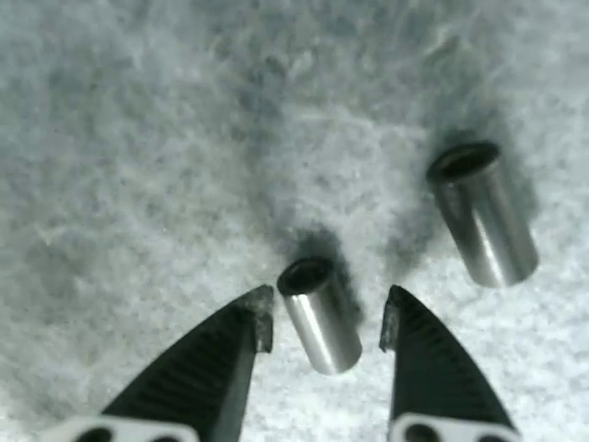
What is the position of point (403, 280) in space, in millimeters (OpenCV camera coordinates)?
(30, 18, 126)

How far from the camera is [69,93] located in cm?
10.3

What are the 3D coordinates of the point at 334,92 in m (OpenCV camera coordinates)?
(0.007, -0.030, 0.098)

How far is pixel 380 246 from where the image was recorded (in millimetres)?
120

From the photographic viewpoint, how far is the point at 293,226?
118mm

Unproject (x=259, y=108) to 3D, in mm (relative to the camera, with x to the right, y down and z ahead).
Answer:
(-11, -28, 101)

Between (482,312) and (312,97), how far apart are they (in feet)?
0.278

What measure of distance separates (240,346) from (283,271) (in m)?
0.029

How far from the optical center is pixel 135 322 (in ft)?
0.476

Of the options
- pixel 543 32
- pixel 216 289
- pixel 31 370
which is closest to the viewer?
pixel 543 32

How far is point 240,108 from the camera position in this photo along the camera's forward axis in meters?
0.101

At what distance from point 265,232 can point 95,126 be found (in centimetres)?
5.2

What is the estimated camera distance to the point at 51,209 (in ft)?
0.402

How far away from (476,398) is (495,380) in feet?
0.235

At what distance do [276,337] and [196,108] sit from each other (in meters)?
0.081

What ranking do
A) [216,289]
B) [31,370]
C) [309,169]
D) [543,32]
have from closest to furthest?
[543,32]
[309,169]
[216,289]
[31,370]

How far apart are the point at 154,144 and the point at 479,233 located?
0.085m

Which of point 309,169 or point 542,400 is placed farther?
point 542,400

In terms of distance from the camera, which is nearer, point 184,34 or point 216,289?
point 184,34

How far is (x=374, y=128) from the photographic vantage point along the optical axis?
0.101 meters

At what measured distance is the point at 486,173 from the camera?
0.093 meters

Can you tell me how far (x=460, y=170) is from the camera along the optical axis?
0.097m

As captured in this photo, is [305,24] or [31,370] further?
[31,370]
